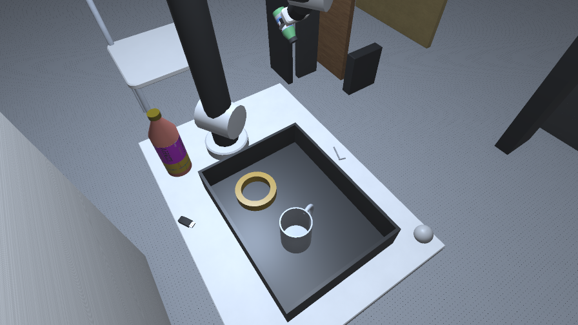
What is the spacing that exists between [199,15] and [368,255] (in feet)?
1.920

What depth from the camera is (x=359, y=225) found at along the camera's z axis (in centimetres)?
76.5

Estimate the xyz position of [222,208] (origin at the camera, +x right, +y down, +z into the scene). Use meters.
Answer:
(-0.153, 0.106, 0.719)

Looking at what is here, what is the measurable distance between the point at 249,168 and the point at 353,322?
0.767m

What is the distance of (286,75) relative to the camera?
2056 mm

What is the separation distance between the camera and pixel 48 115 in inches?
76.74

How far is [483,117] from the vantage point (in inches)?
73.46

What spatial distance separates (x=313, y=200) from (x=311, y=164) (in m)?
0.118

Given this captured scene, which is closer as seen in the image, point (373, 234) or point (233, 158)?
point (373, 234)

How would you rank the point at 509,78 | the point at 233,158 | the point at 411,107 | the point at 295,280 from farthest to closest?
the point at 509,78
the point at 411,107
the point at 233,158
the point at 295,280

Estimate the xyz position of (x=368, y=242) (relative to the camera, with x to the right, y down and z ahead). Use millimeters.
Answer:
(186, 189, 737)

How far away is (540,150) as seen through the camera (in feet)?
5.588

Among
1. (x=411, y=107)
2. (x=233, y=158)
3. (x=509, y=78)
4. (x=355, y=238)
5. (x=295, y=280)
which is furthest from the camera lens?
(x=509, y=78)

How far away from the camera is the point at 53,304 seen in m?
0.528

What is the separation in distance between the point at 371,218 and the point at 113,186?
139.6cm

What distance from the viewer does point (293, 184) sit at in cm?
84.2

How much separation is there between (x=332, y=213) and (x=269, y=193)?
16.6cm

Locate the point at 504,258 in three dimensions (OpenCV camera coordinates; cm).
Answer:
(92.6, 41.1, 134.3)

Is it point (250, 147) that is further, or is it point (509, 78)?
point (509, 78)

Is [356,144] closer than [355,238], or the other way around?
[355,238]

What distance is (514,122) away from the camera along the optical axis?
5.159ft

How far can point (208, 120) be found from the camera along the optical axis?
807mm

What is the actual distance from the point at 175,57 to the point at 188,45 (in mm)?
983
